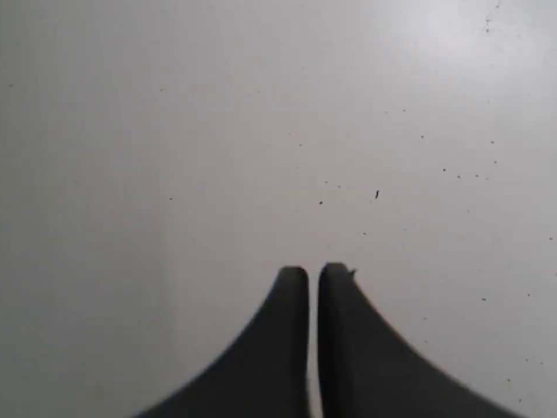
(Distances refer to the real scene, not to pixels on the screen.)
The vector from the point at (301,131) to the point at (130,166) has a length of 9 centimeters.
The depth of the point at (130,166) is 27 centimeters.
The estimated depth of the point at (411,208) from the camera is 26 centimeters.
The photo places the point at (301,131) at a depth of 27 centimeters.
